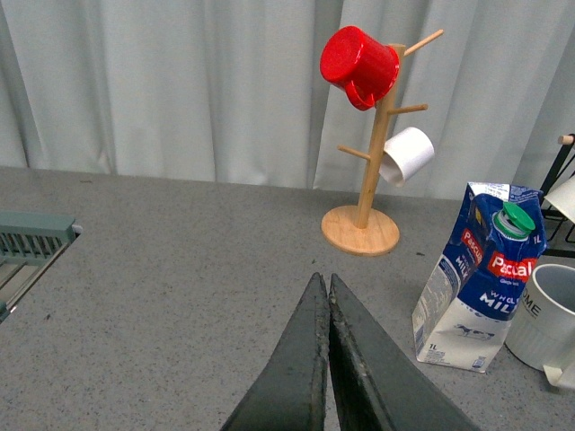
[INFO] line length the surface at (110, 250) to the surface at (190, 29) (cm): 37
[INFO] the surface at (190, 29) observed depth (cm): 58
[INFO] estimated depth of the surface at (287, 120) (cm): 65
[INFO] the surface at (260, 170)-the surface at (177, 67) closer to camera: surface at (177, 67)
